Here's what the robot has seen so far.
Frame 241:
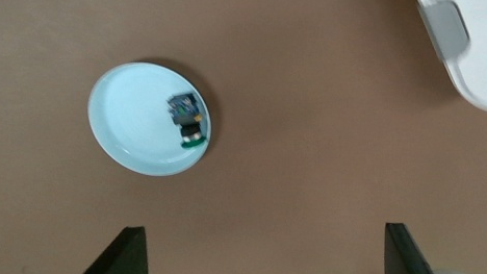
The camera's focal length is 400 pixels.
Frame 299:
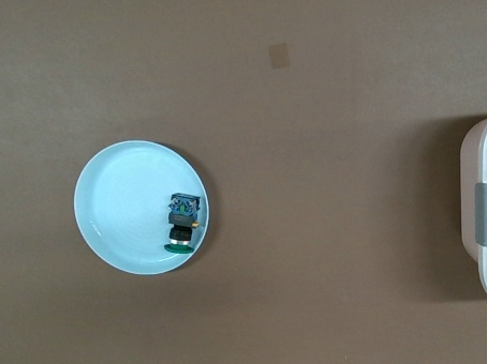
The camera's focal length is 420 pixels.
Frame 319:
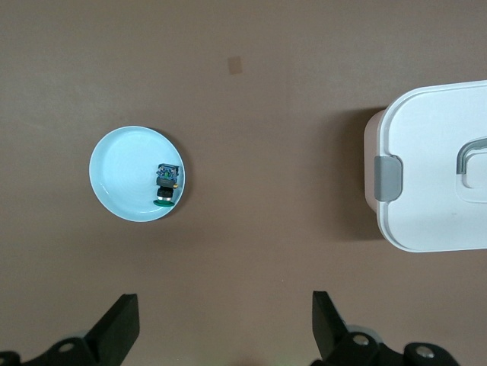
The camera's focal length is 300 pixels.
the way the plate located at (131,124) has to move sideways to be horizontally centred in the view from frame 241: right.
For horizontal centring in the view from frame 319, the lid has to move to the left.
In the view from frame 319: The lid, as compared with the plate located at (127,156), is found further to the right in the image.
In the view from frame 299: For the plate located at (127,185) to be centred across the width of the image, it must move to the right.
